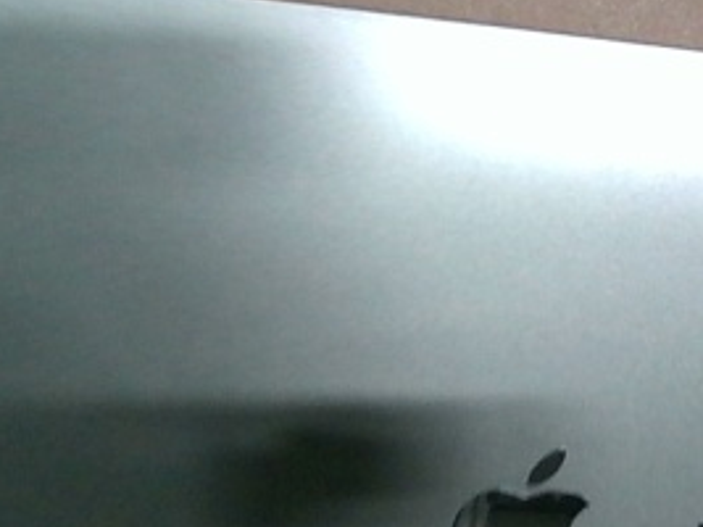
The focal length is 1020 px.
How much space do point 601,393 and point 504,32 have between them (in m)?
0.081

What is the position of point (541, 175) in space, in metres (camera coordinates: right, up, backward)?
(0.039, 0.018, -0.208)

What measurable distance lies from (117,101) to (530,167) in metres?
0.082

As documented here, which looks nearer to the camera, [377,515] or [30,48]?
[30,48]

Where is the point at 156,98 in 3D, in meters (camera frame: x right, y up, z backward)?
(-0.037, 0.032, -0.198)

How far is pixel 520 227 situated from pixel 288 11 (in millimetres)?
64

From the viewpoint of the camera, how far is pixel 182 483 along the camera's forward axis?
216mm

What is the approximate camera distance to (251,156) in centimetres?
20.2

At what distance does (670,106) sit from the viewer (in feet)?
0.680

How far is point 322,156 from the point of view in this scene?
0.203m

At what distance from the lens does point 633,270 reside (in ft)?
0.703

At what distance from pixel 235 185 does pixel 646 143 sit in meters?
0.085

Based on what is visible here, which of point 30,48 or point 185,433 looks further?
point 185,433

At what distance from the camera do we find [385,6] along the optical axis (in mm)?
203

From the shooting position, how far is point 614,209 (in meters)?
0.211

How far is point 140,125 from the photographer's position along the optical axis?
0.199m

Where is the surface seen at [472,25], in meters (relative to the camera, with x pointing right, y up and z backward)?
(0.025, 0.048, -0.202)

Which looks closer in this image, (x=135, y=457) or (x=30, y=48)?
(x=30, y=48)

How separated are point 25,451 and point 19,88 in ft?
0.234

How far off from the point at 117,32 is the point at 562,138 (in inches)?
3.54

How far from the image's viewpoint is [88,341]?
20.8 cm
